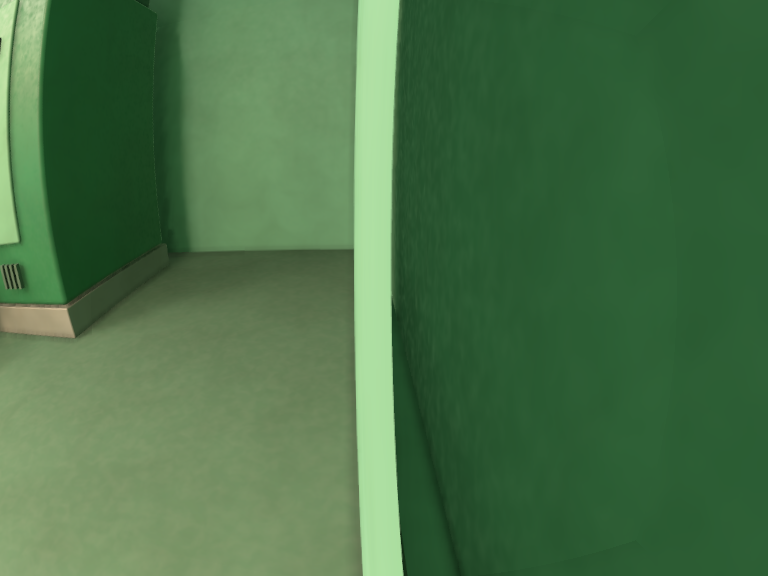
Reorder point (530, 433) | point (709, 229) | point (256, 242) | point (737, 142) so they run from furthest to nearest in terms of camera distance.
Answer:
1. point (256, 242)
2. point (530, 433)
3. point (709, 229)
4. point (737, 142)

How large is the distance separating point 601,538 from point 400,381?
3.823ft

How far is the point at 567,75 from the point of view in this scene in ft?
1.047

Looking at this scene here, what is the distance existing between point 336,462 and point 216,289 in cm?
162.2

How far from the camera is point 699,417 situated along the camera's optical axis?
17.4 cm

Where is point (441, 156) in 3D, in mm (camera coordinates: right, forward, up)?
(147, 907, 336)

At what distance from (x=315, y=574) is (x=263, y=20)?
3.406 m

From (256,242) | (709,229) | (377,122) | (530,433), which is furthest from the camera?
(256,242)

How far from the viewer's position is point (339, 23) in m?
2.455

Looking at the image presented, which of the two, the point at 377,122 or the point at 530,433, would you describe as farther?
the point at 530,433

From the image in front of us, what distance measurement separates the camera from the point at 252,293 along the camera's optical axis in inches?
86.02

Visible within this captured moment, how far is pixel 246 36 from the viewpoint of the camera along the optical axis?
7.934 ft

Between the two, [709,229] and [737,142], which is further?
[709,229]

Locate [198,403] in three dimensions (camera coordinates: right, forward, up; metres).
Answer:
(-0.675, 1.199, -0.420)

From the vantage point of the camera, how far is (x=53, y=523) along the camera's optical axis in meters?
0.589

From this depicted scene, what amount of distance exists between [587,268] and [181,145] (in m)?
3.276

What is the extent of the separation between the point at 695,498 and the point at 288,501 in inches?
36.80

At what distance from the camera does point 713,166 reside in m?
0.162

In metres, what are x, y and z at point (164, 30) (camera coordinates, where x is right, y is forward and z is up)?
(-1.895, 2.286, 2.223)

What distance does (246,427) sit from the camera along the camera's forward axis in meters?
1.113

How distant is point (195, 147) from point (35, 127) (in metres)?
1.653

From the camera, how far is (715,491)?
145 mm

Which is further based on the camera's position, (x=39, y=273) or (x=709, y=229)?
(x=39, y=273)
